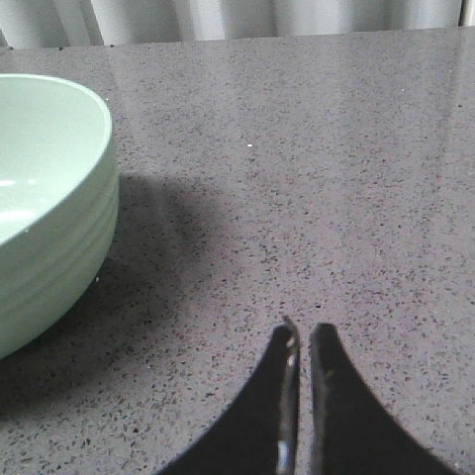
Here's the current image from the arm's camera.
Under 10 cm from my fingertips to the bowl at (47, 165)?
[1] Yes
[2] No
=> 2
